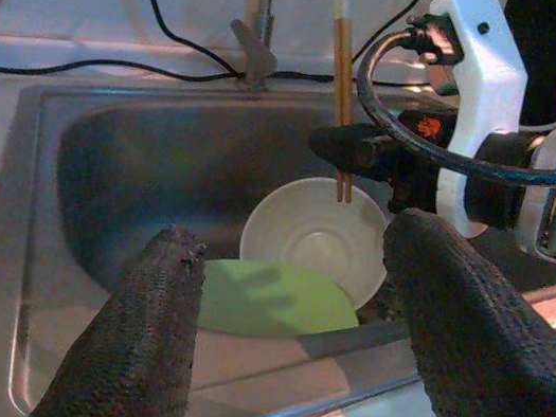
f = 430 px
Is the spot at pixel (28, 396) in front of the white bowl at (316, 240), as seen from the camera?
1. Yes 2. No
1
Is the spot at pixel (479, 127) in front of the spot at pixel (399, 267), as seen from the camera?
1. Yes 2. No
2
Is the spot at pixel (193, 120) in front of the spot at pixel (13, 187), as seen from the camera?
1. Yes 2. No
2
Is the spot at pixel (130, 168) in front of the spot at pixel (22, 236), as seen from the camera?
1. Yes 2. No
2
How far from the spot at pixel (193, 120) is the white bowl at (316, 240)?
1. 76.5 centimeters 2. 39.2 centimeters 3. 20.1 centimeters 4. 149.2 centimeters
3
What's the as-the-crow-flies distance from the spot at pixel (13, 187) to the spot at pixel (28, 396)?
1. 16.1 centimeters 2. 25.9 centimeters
1
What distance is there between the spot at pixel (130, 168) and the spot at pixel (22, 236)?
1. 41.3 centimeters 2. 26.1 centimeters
2
